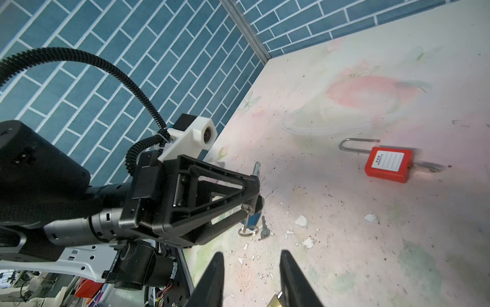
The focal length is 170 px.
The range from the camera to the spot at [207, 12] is 62.6 centimeters.
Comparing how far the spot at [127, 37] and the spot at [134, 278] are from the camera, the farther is the spot at [127, 37].
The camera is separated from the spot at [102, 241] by 16.4 centimeters.
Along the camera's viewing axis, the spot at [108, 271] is 33.8 centimeters out.
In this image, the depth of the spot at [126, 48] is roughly 52.9 centimeters.
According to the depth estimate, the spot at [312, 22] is 53.7 centimeters from the camera.
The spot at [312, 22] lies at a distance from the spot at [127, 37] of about 56.8 centimeters.
